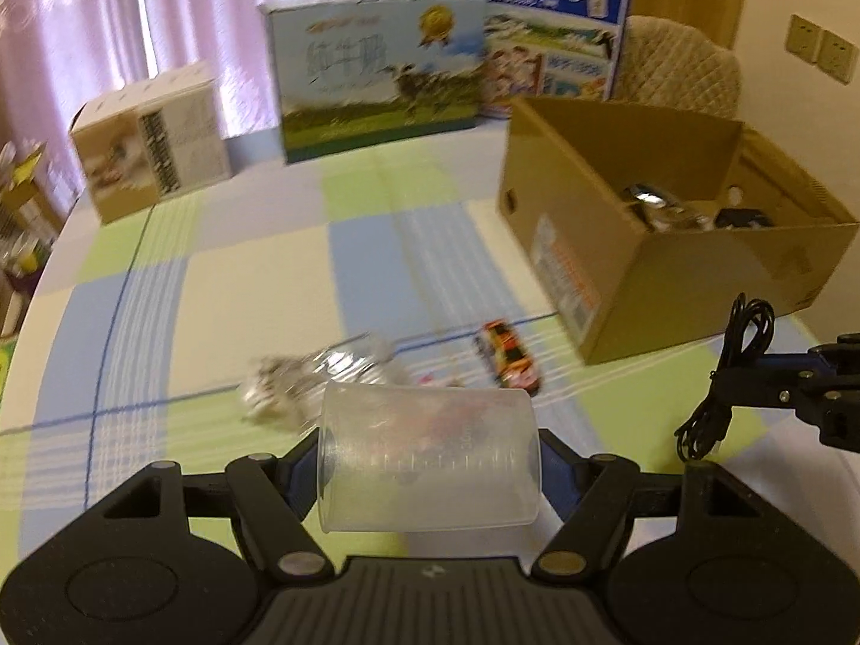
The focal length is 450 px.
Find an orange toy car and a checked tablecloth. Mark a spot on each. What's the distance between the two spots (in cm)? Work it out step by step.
Orange toy car: at (509, 358), depth ≈ 30.6 cm
Checked tablecloth: at (255, 282), depth ≈ 36.9 cm
Gap in the image plane ≈ 21.8 cm
Depth gap = 36.9 - 30.6 = 6.3 cm
Total distance = √(gap in the image plane² + depth gap²) = √(21.8² + 6.3²) = 22.7 cm
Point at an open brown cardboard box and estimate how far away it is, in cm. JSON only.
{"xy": [673, 282], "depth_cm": 26.6}
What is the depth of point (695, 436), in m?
0.20
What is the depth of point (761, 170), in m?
0.41
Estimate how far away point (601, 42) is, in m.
0.49
